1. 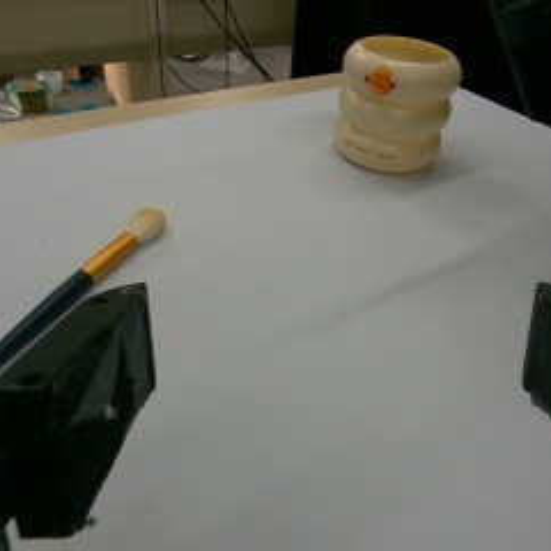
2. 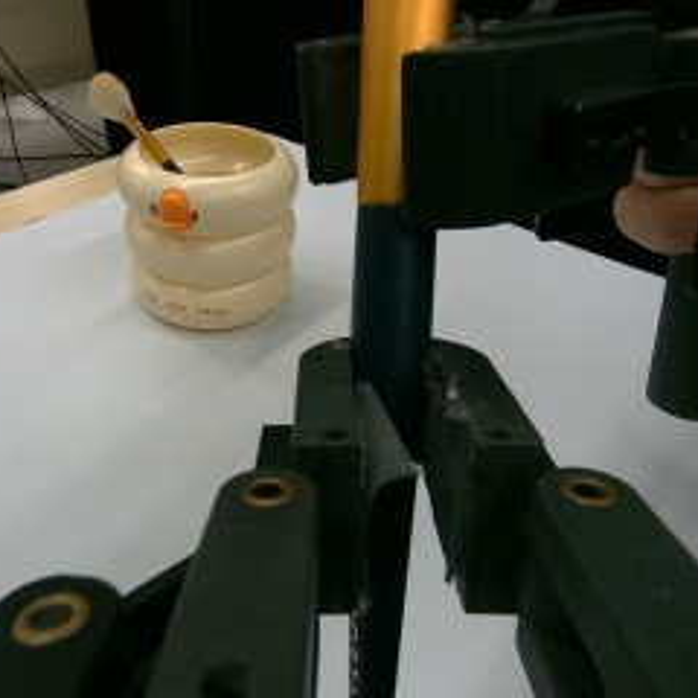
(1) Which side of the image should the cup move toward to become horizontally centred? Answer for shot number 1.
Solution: left
